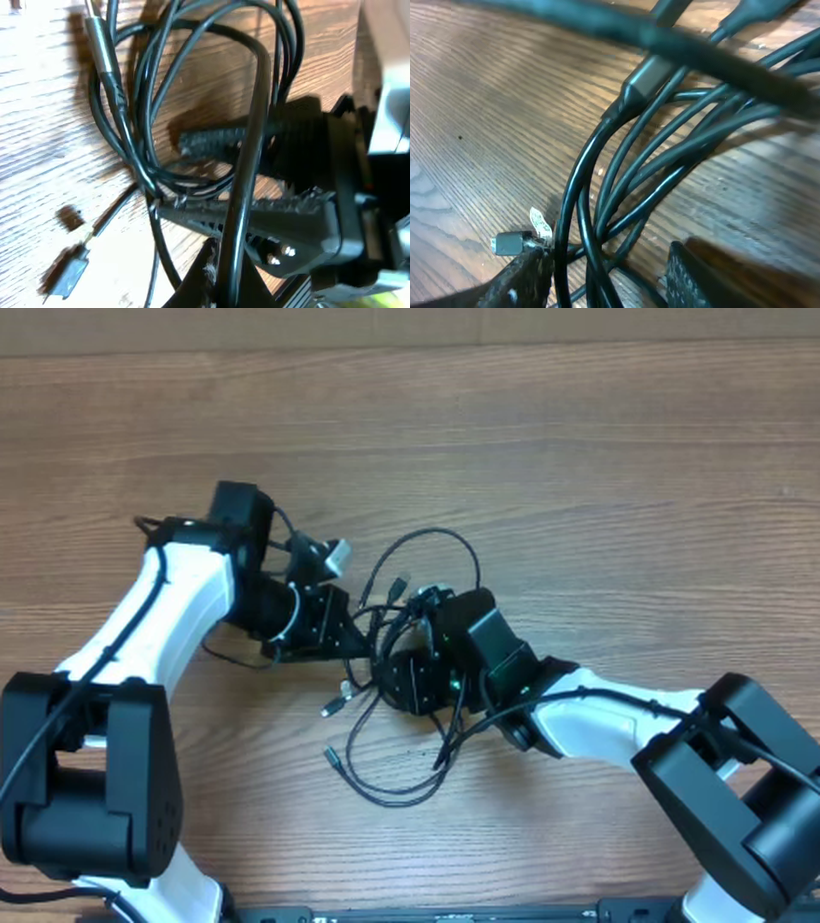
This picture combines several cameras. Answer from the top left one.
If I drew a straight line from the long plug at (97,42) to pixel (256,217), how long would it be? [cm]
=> 10.1 cm.
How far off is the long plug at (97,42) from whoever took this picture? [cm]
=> 12.0 cm.
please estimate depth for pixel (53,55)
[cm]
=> 12.2 cm.
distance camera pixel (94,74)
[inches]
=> 5.2 in.
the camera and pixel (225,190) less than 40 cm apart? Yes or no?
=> Yes.
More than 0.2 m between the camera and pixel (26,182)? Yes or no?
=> No.
